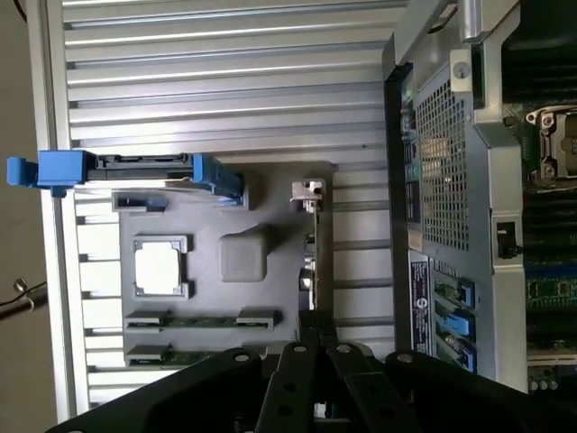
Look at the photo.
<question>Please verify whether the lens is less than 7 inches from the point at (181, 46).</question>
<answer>no</answer>
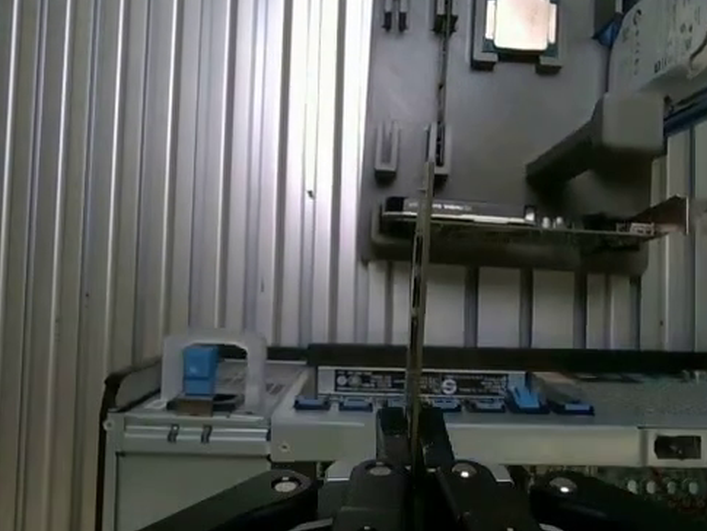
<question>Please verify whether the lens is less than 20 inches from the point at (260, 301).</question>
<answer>yes</answer>
